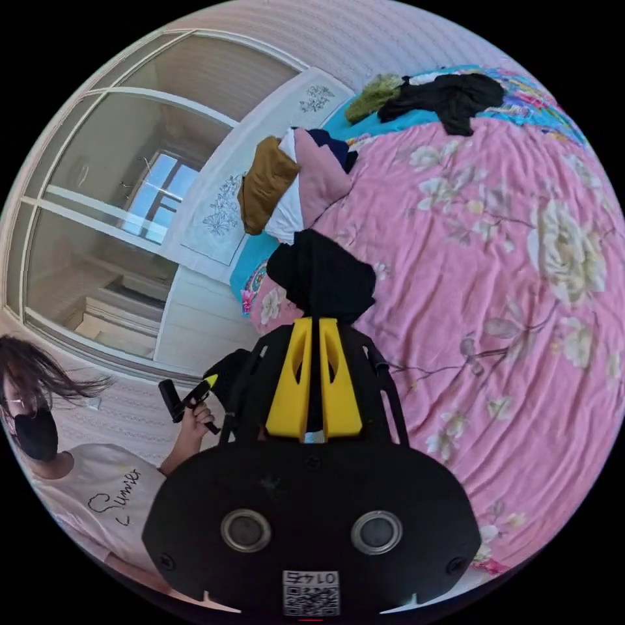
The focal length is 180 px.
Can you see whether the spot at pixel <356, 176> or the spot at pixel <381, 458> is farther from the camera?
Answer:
the spot at pixel <356, 176>
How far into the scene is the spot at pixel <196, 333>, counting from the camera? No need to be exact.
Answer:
130 cm
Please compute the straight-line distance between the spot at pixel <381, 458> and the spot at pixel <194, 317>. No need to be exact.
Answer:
152 cm
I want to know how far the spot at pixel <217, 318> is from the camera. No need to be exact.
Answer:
136 cm
